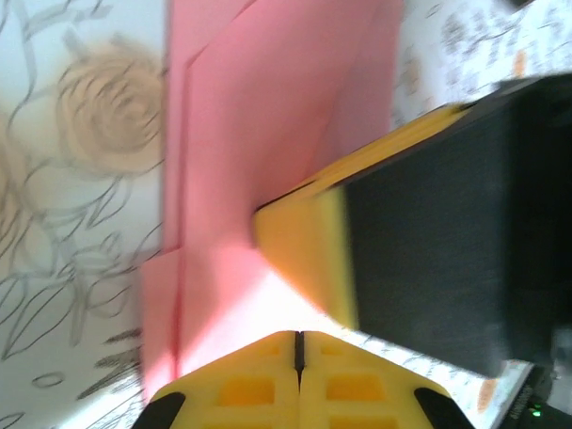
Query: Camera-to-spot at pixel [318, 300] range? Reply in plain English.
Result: Roughly 9.1cm from the viewpoint.
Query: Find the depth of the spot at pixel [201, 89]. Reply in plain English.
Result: The camera is 9.4cm from the spot at pixel [201, 89].
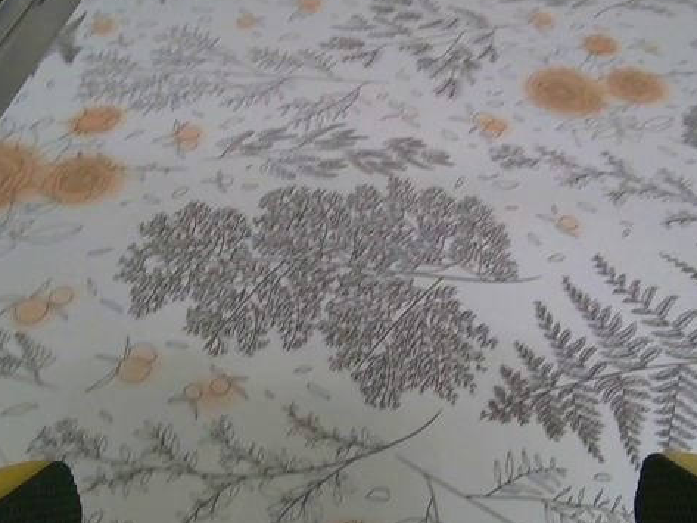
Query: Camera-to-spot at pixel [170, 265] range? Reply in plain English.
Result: Roughly 22.4cm from the viewpoint.
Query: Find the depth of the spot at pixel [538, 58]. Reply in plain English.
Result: The camera is 32.1cm from the spot at pixel [538, 58].
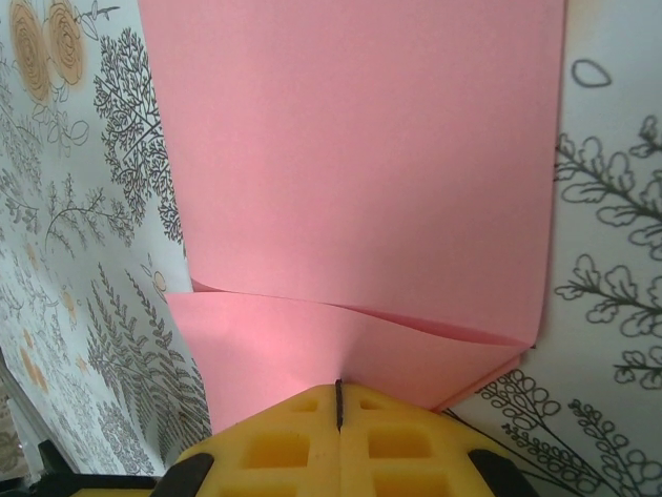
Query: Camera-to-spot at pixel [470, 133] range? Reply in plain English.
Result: Roughly 6.0cm from the viewpoint.
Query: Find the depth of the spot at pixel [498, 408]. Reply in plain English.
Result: The camera is 6.9cm from the spot at pixel [498, 408].
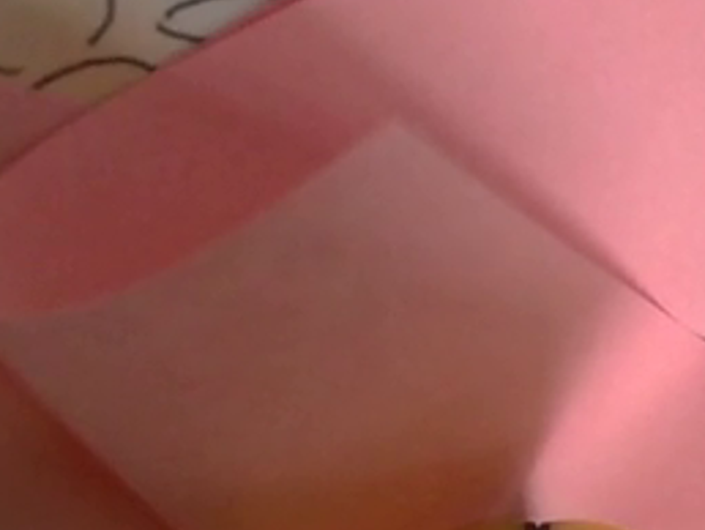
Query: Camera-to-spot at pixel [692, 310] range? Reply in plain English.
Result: Roughly 9.9cm from the viewpoint.
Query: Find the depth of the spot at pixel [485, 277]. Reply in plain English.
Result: The camera is 8.0cm from the spot at pixel [485, 277].
